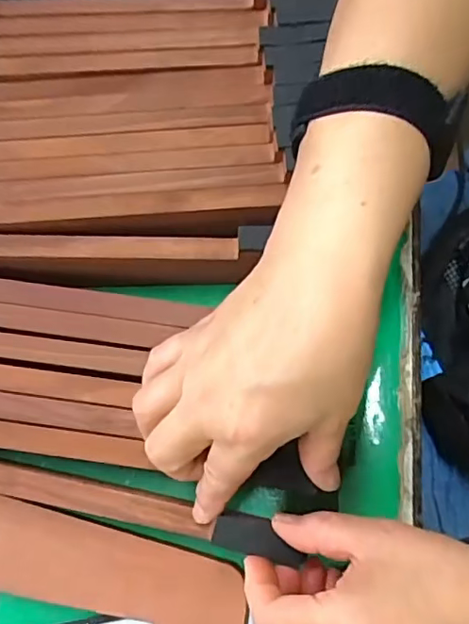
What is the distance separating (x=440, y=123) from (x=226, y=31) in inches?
8.25

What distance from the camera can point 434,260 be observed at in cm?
44.6

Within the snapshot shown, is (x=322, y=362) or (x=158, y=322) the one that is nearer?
(x=322, y=362)

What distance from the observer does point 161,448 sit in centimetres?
26.5

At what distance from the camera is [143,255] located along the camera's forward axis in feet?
1.138

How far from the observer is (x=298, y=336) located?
231 mm

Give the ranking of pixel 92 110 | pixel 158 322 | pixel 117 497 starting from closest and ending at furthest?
pixel 117 497 → pixel 158 322 → pixel 92 110

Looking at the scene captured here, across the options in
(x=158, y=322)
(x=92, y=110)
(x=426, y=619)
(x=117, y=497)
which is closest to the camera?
(x=426, y=619)

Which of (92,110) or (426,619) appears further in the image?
(92,110)

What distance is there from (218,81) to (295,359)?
23.6 cm

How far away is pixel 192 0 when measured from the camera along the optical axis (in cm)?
39.8

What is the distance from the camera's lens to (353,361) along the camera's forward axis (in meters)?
0.233

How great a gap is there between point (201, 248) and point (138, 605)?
218 mm

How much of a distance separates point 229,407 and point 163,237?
0.148 m

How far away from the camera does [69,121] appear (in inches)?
14.78

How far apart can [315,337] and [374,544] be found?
100 mm

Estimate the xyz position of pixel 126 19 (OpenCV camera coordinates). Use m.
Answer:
(-0.076, -0.205, 0.394)

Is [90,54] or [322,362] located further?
[90,54]

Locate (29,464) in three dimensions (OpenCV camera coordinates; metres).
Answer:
(-0.118, 0.088, 0.310)

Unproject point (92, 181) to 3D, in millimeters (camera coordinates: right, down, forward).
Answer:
(-93, -85, 361)

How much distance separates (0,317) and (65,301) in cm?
4.1

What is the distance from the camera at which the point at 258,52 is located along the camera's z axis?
1.258ft

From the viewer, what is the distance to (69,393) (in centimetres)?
32.2
